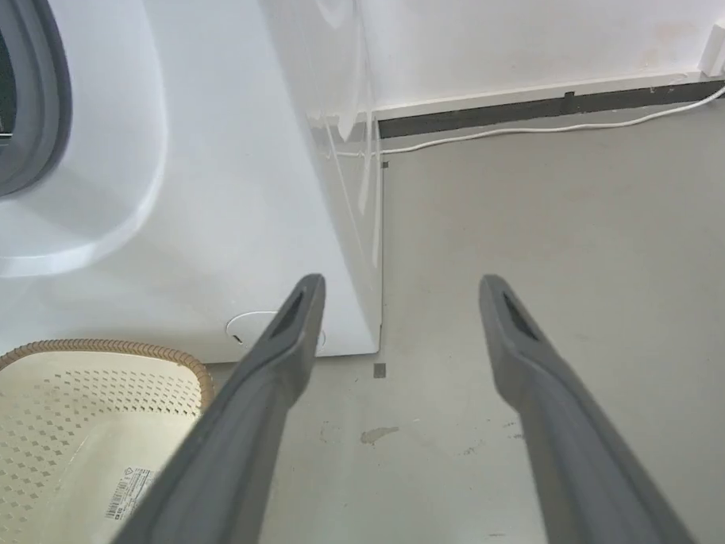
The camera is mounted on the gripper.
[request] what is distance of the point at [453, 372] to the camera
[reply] Estimated at 0.495 m.
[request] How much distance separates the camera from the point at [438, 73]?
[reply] About 0.734 m from the camera.
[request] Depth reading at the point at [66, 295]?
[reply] The point at [66, 295] sits about 0.416 m away.
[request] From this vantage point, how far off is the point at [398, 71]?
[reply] I'd say 0.739 m.
